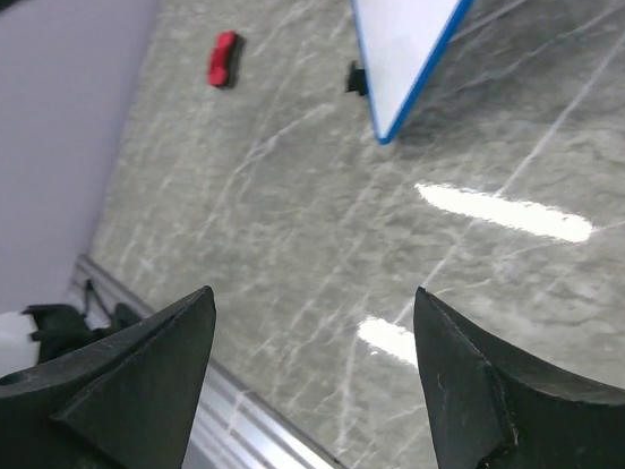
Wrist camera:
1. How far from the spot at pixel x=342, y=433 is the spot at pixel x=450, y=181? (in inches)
roughly 9.4 in
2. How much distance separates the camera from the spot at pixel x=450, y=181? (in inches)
roughly 14.3 in
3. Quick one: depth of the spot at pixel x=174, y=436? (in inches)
roughly 4.4 in
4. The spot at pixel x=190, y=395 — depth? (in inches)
roughly 4.9 in
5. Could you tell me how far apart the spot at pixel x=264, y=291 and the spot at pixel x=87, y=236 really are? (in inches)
roughly 19.3 in
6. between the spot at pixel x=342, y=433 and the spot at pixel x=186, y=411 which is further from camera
the spot at pixel x=342, y=433
